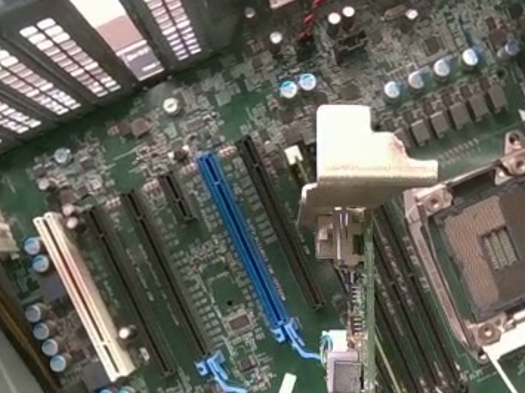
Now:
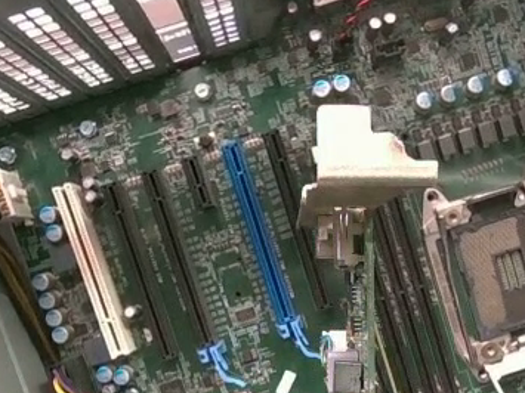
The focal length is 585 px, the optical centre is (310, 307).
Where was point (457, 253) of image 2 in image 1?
[443, 237]
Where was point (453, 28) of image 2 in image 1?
[413, 14]
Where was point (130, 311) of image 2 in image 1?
[125, 332]
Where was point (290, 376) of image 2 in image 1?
[290, 378]
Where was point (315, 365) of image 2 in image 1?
[314, 365]
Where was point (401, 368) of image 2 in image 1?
[400, 359]
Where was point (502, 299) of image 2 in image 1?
[493, 278]
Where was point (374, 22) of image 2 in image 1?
[334, 18]
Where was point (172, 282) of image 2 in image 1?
[163, 299]
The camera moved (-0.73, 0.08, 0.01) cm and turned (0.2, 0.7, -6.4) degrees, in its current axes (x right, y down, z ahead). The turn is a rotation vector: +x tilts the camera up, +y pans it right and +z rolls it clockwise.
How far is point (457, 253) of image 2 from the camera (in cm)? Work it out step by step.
In image 1: (443, 237)
Lens distortion: small
Corrected for the turn = (443, 237) rotated by (-0.2, -0.7, 6.4) degrees = (442, 254)
Disparity in x = 442 − 457 = -15 px
Pixels from centre = 442 − 310 = 132 px
Depth = (focal length × move right − pixels from centre × move ahead) / disparity = (585 × (-0.73) − 132 × 0.01) / (-15) = (-427.05 − 1.32) / (-15) = -428.37 / (-15) = 28.6 cm
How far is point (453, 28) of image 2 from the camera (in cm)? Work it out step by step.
In image 1: (413, 14)
Lens distortion: small
Corrected for the turn = (413, 14) rotated by (-0.2, -0.7, 6.4) degrees = (437, 30)
Disparity in x = 437 − 453 = -16 px
Pixels from centre = 437 − 310 = 127 px
Depth = (focal length × move right − pixels from centre × move ahead) / disparity = (585 × (-0.73) − 127 × 0.01) / (-16) = (-427.05 − 1.27) / (-16) = -428.32 / (-16) = 26.8 cm
